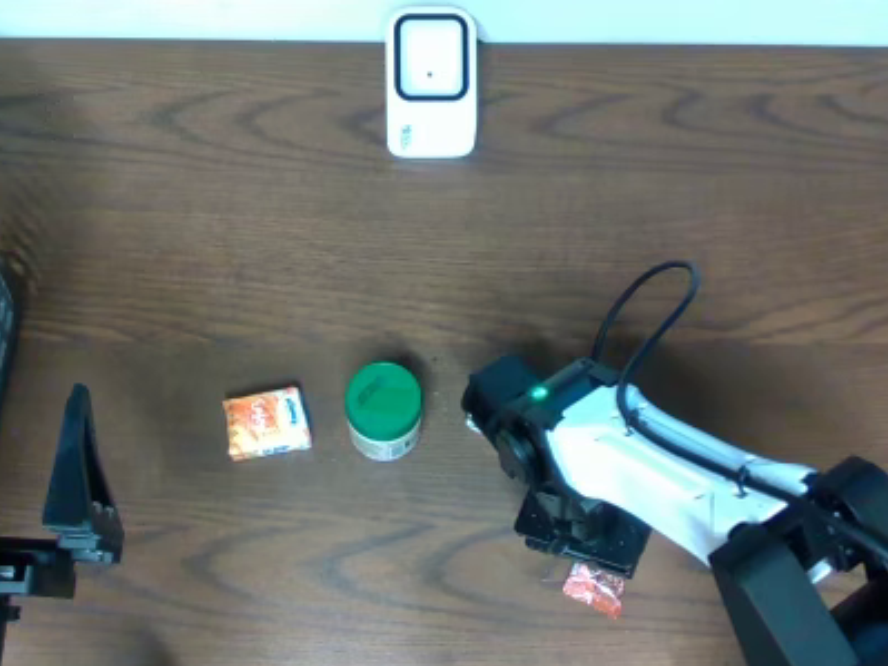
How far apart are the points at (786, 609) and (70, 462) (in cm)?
33.2
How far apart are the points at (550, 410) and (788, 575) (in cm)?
21.4
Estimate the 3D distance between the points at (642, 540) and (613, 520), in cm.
3.0
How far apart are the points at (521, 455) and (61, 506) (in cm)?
31.5
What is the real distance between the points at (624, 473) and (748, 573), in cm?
13.0
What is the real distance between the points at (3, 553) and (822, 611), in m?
0.385
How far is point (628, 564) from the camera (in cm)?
78.5
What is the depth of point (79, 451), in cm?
46.8
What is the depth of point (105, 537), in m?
0.475
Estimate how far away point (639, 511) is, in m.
0.594
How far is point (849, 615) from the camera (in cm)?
49.0
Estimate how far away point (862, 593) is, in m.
0.501
